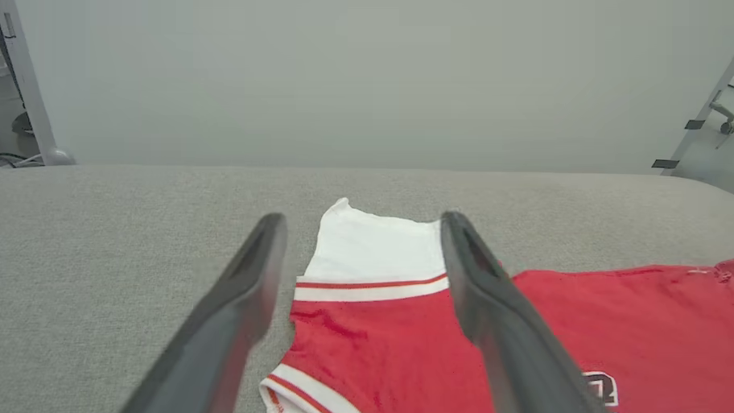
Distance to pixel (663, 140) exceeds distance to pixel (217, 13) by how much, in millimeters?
Roughly 279 mm.
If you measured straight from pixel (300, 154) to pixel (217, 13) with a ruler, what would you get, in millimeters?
Roughly 257 mm.
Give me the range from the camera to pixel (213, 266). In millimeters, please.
Roughly 296 mm.
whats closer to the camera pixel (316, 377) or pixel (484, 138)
Pixel (316, 377).
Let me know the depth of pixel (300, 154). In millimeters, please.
Roughly 695 mm.
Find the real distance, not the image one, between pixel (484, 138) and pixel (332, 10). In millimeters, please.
Roughly 360 mm.
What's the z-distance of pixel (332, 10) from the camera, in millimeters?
Roughly 561 mm.
